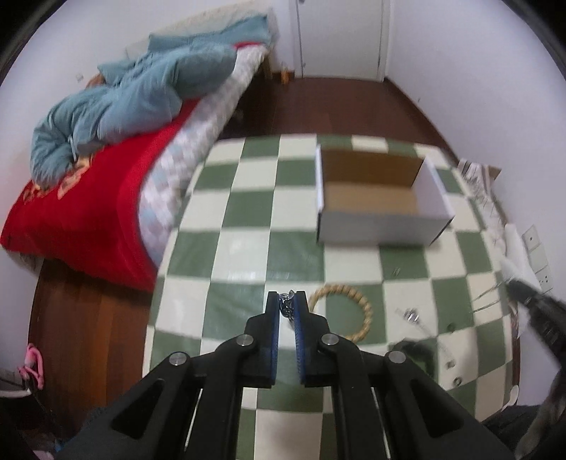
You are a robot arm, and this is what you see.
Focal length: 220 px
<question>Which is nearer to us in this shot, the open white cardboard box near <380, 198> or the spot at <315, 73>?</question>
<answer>the open white cardboard box near <380, 198></answer>
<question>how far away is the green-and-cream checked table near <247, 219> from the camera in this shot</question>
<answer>approx. 326 millimeters</answer>
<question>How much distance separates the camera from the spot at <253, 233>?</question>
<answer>approx. 311 millimeters</answer>
